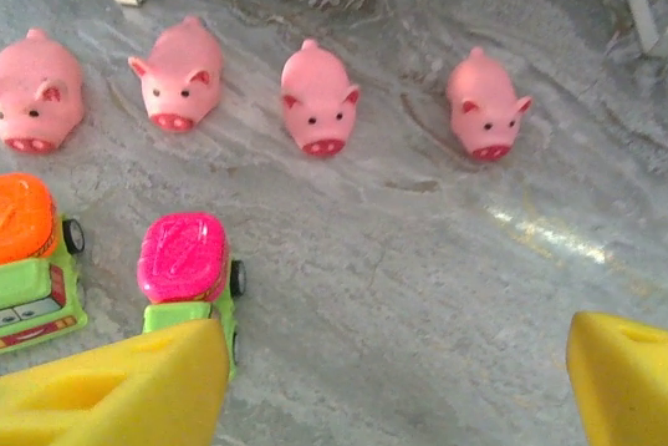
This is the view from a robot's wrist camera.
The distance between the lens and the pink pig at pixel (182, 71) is 19.6cm.
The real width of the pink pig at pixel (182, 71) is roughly 4.0cm.
